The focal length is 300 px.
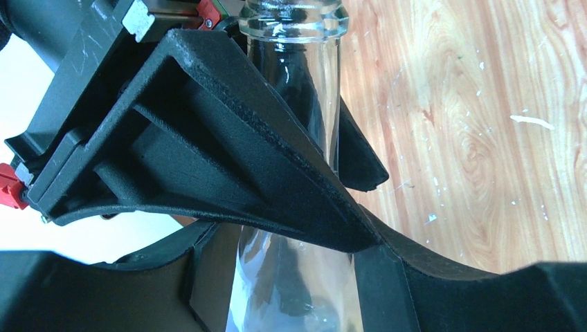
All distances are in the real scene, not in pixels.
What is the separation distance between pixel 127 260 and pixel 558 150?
12.03 inches

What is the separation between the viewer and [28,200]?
0.11 m

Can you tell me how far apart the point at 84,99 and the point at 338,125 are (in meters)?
0.09

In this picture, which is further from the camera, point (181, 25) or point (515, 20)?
point (515, 20)

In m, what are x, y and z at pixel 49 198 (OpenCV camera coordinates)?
(-0.090, 0.011, 0.107)

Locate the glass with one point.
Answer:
(294, 290)

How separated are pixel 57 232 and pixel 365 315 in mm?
654

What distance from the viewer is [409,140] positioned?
1.188ft

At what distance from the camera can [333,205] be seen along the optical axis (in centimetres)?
8.7

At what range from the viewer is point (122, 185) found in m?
0.10

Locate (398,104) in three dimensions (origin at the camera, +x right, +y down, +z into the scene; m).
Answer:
(0.125, -0.082, 0.374)

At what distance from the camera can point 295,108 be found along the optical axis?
10.6 centimetres

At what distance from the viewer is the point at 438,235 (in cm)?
33.2

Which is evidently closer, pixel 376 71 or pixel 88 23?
pixel 88 23

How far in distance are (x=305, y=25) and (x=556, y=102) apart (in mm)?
251

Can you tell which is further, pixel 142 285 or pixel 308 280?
pixel 308 280

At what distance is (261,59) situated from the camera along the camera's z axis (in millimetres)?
102

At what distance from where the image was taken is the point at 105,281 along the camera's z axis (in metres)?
0.05
